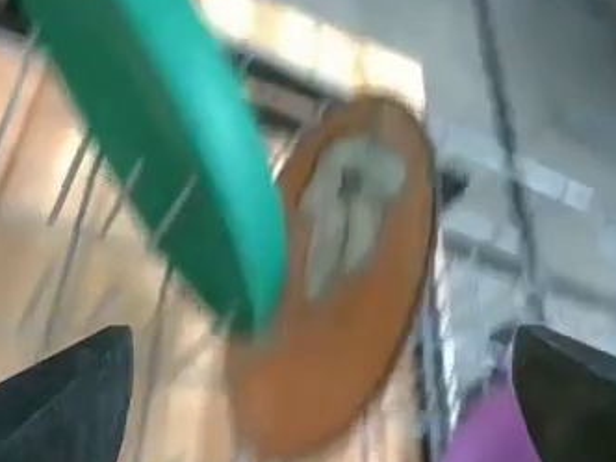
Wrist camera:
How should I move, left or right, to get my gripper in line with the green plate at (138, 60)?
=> left
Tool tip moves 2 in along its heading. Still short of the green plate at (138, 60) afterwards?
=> yep
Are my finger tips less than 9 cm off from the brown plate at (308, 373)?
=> nope
